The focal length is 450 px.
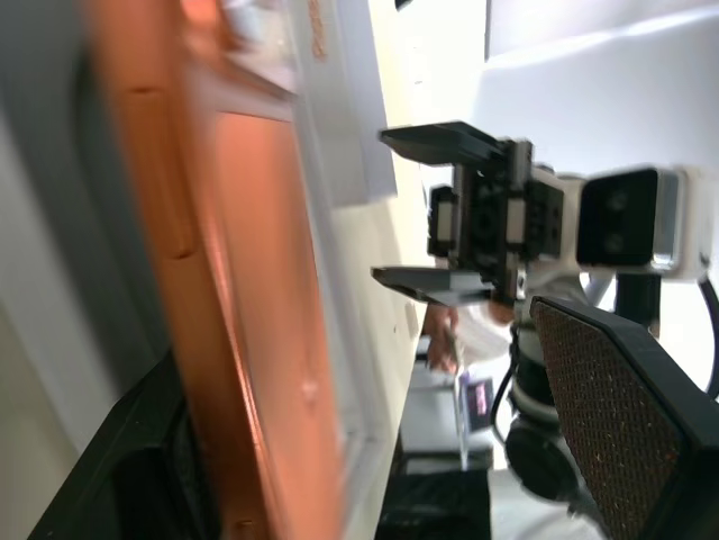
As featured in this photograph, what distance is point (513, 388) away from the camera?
398mm

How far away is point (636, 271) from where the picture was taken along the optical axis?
7.16 inches

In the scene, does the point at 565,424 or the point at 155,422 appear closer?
the point at 155,422

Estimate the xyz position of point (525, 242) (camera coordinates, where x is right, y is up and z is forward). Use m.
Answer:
(0.075, 0.013, 0.202)

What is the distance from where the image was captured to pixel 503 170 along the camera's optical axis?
0.665 ft

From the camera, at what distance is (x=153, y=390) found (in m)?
0.065

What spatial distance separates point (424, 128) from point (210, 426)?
0.143 metres

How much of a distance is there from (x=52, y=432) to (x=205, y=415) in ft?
0.132

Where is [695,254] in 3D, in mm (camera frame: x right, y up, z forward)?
(130, 6, 169)

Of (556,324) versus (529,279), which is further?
(529,279)

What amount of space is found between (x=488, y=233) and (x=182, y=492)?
182 millimetres

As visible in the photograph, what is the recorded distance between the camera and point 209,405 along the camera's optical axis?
0.063 metres

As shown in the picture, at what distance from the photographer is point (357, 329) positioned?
291 mm

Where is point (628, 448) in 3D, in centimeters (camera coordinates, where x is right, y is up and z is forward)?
(4.1, -2.7, 6.6)

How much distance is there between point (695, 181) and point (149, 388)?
0.198 metres

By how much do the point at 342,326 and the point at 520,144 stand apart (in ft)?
0.457

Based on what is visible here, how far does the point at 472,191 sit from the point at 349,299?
0.354 ft

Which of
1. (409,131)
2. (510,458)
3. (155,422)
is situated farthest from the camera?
(510,458)

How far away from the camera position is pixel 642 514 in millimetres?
62

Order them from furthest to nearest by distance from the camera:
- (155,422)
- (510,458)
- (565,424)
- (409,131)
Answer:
(510,458)
(409,131)
(565,424)
(155,422)

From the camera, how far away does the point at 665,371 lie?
0.065 meters

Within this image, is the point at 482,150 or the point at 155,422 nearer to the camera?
the point at 155,422

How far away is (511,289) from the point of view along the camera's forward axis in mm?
208
